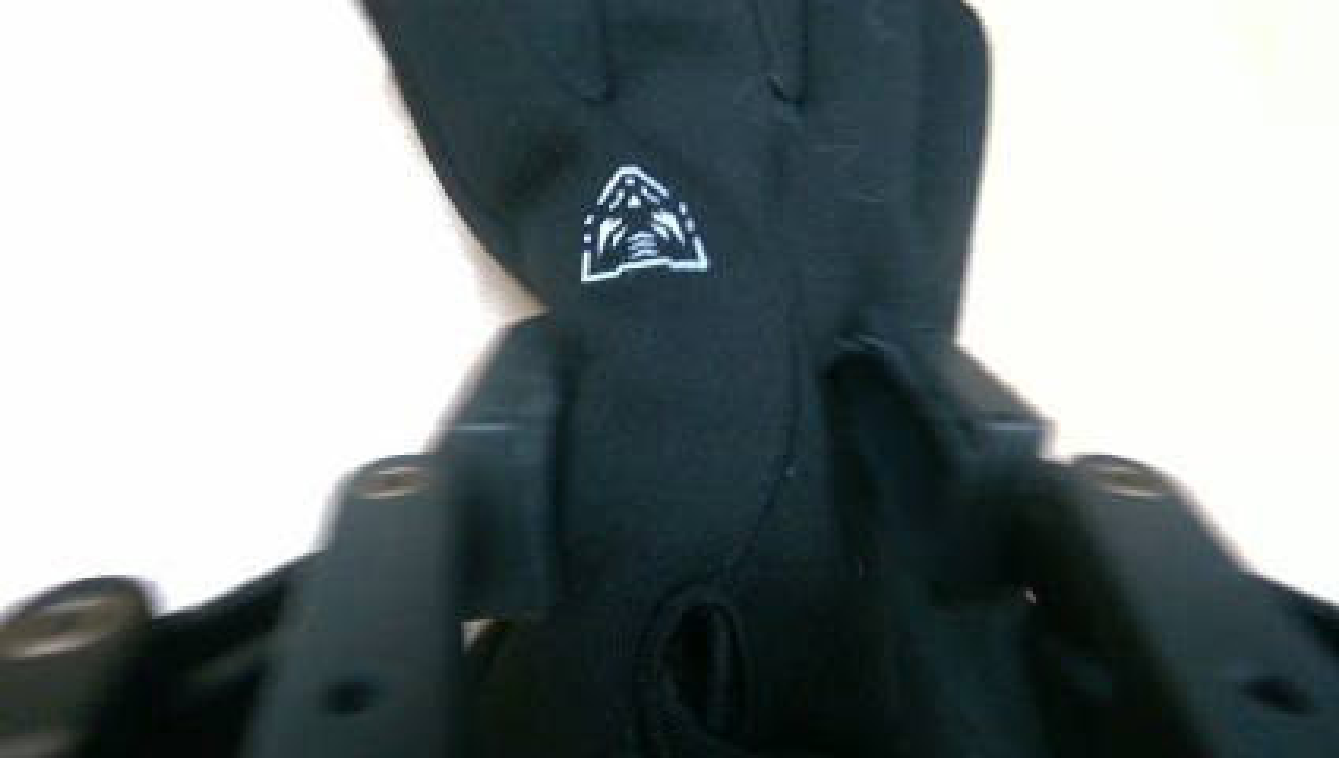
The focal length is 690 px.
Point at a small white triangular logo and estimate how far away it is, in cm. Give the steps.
Pixel: (639, 232)
Edges: (586, 226), (690, 215)
Size in the image = √((690 - 586)² + (226 - 215)²) = 105 px
Real size ≈ 1.6 cm
Distance = focal length × real size / size in the image = 690 × 1.6 / 105 = 10.5 cm
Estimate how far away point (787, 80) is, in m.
0.120
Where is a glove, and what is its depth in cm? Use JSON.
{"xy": [705, 156], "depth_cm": 11.1}
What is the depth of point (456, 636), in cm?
5.6
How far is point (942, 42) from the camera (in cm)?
13.3
